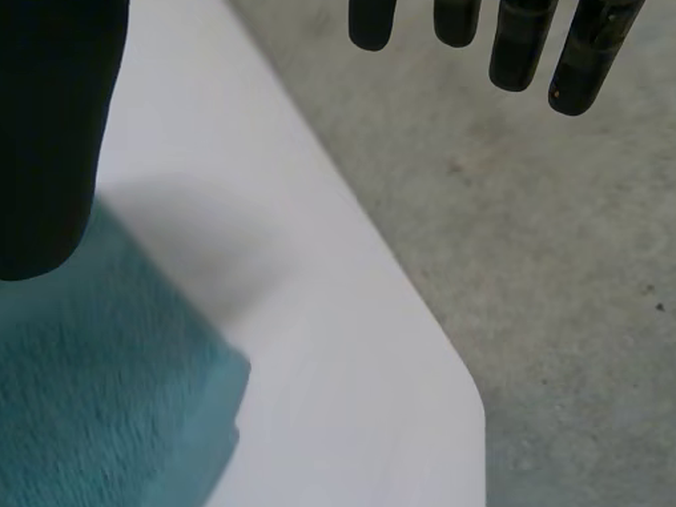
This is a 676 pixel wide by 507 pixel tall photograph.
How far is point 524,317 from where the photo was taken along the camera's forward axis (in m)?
0.568

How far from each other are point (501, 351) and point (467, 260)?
114 mm

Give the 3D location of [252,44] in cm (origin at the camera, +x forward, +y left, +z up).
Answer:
(54.5, 9.0, 22.0)

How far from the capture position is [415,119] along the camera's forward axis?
0.533 meters

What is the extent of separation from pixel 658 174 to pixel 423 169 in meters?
0.226

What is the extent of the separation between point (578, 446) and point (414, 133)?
0.400m

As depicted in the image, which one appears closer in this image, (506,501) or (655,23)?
(655,23)

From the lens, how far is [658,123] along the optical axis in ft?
1.567

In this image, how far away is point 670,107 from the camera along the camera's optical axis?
471 mm

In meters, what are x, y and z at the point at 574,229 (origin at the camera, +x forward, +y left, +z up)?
(0.527, -0.241, 0.024)

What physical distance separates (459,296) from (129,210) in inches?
15.01

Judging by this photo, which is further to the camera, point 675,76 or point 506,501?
point 506,501

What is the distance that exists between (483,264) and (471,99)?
0.174 meters

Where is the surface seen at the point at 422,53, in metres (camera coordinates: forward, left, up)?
(0.513, -0.084, 0.199)

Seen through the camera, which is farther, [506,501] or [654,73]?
[506,501]

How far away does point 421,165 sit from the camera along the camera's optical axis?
0.547 meters

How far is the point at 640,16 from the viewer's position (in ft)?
1.493

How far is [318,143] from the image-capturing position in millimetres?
563

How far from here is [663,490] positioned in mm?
586

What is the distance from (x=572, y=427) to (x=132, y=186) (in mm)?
532

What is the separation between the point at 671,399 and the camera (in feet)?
1.816
